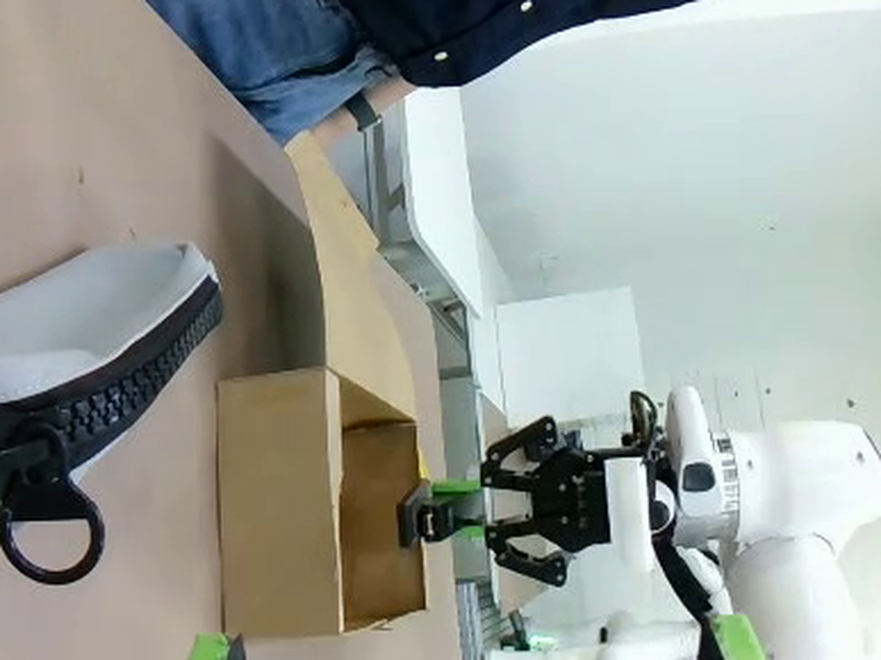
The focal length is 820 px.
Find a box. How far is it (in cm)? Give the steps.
Pixel: (317, 456)
Endpoints: (312, 370), (327, 634)
Size in the image = √((327 - 312)² + (634 - 370)²) = 264 px
Actual size ≈ 17.7 cm
Distance = focal length × actual size / size in the image = 820 × 17.7 / 264 = 55.0 cm
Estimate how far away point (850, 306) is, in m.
3.230
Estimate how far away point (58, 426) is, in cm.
28.5
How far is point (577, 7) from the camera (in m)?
0.676
